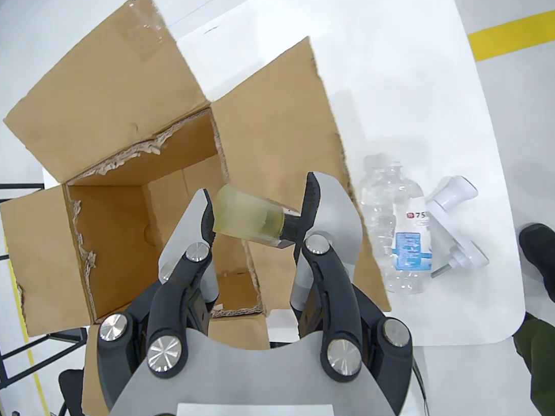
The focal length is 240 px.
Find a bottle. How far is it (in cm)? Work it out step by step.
Location: (392, 201)
Edges: (381, 153), (412, 292)
Span in pixels = √((412 - 381)² + (292 - 153)²) = 142 px
Real span ≈ 18.4 cm
Depth = focal length · real span / span in pixels = 240 · 18.4 / 142 = 31.1 cm
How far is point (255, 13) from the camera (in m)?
0.41
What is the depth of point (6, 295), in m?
2.10
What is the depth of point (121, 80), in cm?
26.5
